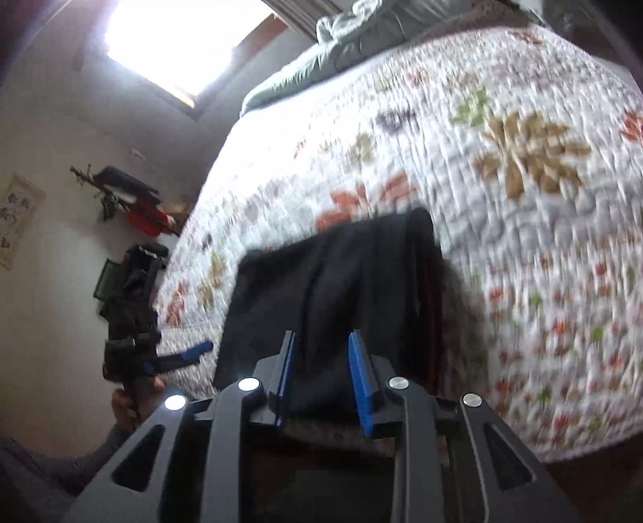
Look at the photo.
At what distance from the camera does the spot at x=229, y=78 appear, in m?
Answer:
Close to 1.59 metres.
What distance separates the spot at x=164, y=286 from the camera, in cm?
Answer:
About 89 centimetres from the camera.
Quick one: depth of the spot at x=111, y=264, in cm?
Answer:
Estimated at 191 centimetres.
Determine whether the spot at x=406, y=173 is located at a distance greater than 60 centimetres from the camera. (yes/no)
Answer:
no
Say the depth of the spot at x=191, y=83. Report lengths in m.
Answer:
That's 1.64 metres.
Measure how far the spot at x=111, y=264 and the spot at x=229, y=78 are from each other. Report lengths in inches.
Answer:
~86 inches
